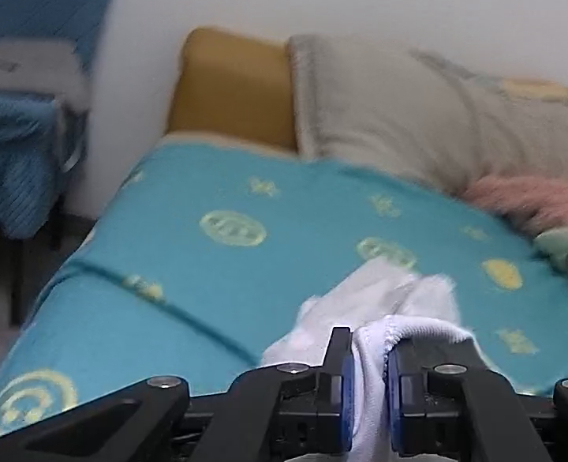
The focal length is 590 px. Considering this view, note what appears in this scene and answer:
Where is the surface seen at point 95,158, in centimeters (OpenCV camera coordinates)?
(-44.6, -16.3, 132.2)

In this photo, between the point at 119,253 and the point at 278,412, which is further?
the point at 119,253

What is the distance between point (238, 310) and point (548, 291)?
513 mm

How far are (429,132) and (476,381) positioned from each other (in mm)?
1039

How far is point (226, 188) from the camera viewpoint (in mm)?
820

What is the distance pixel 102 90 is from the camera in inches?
49.96

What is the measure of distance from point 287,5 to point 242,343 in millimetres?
933

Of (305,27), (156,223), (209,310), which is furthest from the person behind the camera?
(305,27)

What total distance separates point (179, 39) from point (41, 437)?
1.247m

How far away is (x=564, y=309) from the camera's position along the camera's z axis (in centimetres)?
75.6

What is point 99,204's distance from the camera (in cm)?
136.6

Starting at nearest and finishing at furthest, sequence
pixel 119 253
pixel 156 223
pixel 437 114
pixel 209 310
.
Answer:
pixel 209 310 → pixel 119 253 → pixel 156 223 → pixel 437 114

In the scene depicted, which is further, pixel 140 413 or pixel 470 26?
pixel 470 26

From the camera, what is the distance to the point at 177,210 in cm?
70.6

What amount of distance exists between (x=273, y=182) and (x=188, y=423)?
81.8cm

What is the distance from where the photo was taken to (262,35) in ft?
4.028

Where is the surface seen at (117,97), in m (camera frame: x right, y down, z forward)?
(-0.384, -0.294, 1.274)

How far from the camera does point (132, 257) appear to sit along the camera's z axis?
0.571 meters

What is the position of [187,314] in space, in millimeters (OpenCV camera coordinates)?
(-83, 71, 496)

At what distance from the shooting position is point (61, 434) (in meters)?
0.083

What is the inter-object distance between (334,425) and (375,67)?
3.517 feet

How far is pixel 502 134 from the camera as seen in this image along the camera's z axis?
3.678 ft

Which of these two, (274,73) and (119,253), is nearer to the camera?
(119,253)
